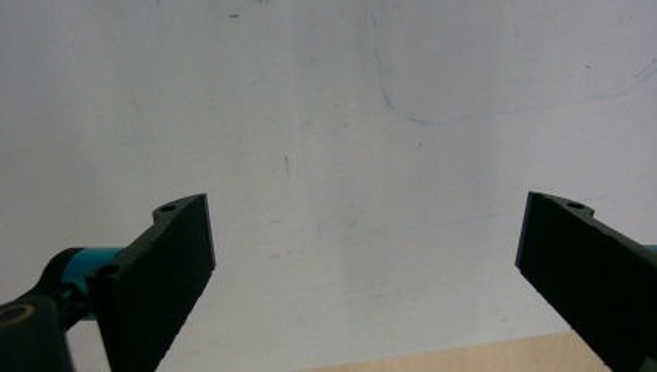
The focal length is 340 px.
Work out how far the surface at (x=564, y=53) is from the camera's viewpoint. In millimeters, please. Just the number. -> 197
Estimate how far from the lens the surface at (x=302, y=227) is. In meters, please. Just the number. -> 0.229
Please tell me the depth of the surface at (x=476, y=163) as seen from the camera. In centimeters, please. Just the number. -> 21.9
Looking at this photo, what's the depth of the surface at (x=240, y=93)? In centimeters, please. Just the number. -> 19.6
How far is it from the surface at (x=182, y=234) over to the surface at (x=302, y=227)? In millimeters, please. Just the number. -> 151
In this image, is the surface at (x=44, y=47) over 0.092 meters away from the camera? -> Yes
